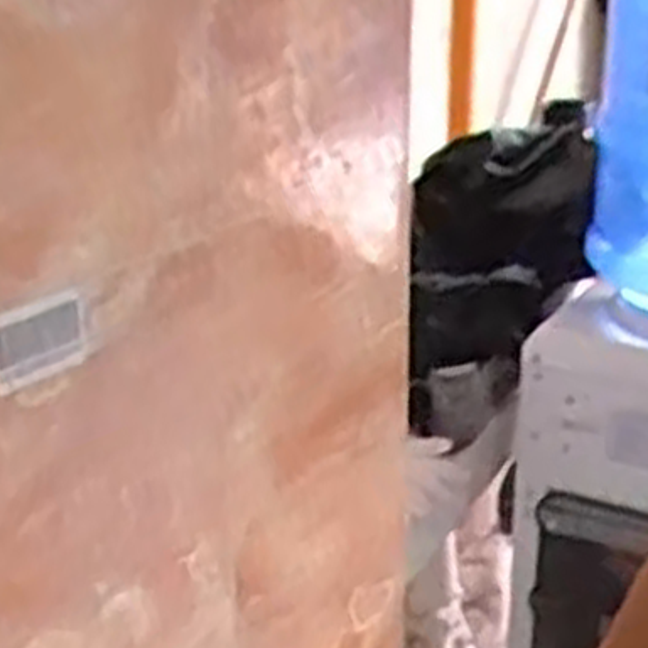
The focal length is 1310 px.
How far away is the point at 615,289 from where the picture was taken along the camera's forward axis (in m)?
1.378

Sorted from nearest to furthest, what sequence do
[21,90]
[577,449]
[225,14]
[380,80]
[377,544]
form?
[21,90] < [225,14] < [380,80] < [377,544] < [577,449]

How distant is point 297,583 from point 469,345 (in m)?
0.500

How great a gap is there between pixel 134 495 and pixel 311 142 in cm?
23.5

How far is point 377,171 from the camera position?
0.849 meters

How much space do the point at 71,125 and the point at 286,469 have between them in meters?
0.280

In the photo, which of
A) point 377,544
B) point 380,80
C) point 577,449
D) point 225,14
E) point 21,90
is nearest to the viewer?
point 21,90

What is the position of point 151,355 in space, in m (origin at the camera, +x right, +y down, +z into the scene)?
(-0.092, 0.017, 0.698)

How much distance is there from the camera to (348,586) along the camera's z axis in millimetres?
920

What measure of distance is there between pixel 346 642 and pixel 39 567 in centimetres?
32.7

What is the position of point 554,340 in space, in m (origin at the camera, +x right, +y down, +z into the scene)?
(0.233, 0.016, 1.326)

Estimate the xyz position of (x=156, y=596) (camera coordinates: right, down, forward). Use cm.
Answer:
(-9.6, 15.5, 74.3)

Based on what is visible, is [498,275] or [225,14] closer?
[225,14]

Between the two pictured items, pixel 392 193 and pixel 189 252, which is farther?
pixel 392 193

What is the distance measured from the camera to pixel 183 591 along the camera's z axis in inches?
29.90

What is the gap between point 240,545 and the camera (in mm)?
799

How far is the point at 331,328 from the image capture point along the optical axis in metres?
0.843

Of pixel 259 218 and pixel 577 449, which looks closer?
pixel 259 218

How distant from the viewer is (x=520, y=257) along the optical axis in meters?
1.405

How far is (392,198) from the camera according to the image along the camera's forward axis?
86.8 centimetres

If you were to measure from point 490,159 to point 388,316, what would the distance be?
26.28 inches

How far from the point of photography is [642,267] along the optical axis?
1.367 meters
